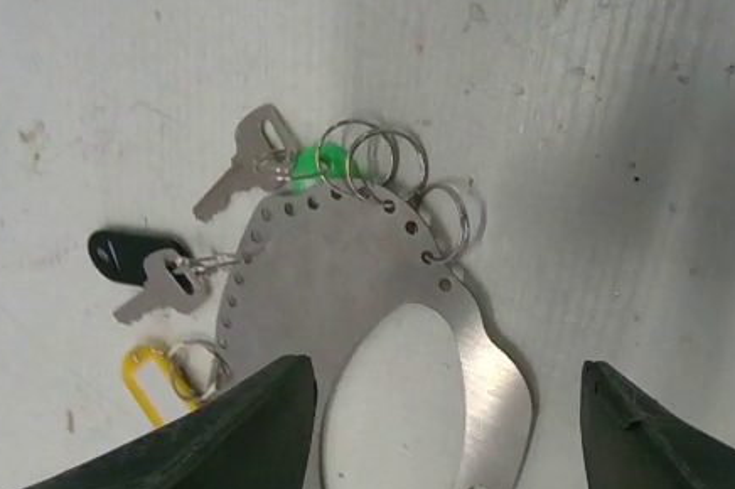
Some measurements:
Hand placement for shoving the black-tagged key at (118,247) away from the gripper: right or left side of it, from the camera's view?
right
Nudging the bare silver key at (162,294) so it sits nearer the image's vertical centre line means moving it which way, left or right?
right
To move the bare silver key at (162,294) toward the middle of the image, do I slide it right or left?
right
